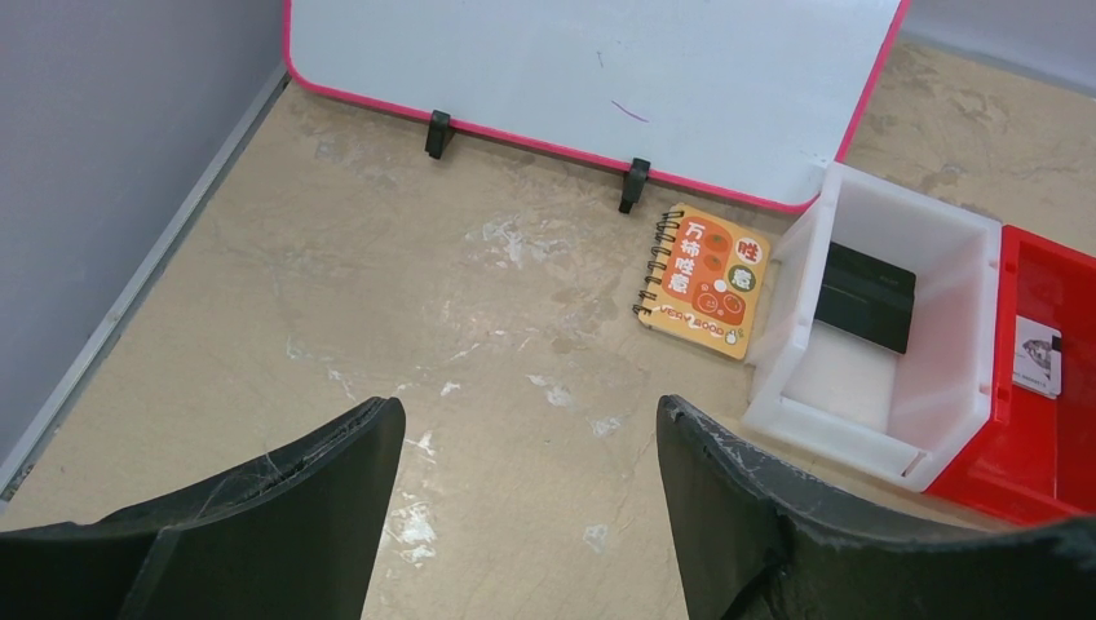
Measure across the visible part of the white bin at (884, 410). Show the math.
Actual span ≈ 18.4 cm
Edge pixels: (835, 459), (930, 199)
Apparent span = √((930 - 835)² + (459 - 199)²) = 277 px
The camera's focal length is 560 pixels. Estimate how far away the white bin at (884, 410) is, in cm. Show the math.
Depth = focal length · actual span / apparent span = 560 · 18.4 / 277 = 37.2 cm
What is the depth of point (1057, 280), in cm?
37.7
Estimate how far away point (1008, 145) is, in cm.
49.3
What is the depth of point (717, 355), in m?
0.395
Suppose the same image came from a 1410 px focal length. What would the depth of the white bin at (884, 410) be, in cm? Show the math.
Depth = focal length · actual span / apparent span = 1410 · 18.4 / 277 = 93.7 cm
